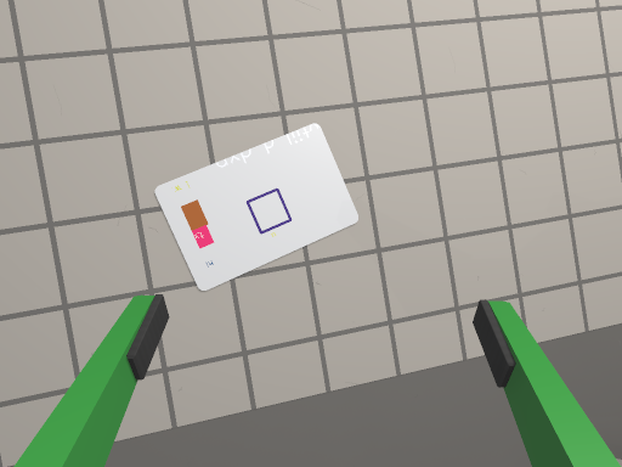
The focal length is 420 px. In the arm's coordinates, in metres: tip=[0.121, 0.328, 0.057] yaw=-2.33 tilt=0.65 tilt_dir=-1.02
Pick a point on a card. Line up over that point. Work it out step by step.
Card: pixel (256, 206)
Where the gripper would land if it went straight down: (280, 271)
Gap right in the picture ≈ -0.012 m
Gap up in the picture ≈ 0.033 m
Picture right, in the arm's axes = (cos(yaw), sin(yaw)) = (cos(-2.33), sin(-2.33)) = (-0.688, -0.725)
Picture up, in the arm's axes = (-sin(yaw), cos(yaw)) = (0.725, -0.688)
Move = gap right × picture right + gap up × picture up = -0.012 × (-0.688, -0.725) + 0.033 × (0.725, -0.688) = (0.032, -0.014) m
Target = tip + move = (0.121, 0.328) + (0.032, -0.014) = (0.153, 0.314) m
Distance to move = √(0.032² + (-0.014)²) = 0.035 m
Lined up already (within 0.02 m)? 0.035 ≥ 0.02, so no
